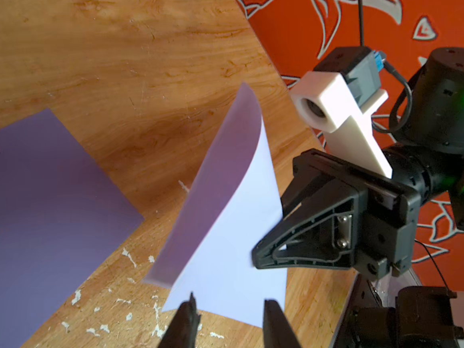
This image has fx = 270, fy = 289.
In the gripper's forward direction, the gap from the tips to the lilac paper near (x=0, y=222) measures 4.4 in.
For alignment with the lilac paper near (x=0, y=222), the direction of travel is left.
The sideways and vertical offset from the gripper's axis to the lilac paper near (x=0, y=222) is 7.3 in to the left and 2.1 in down.
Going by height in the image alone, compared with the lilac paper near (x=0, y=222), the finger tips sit lower.
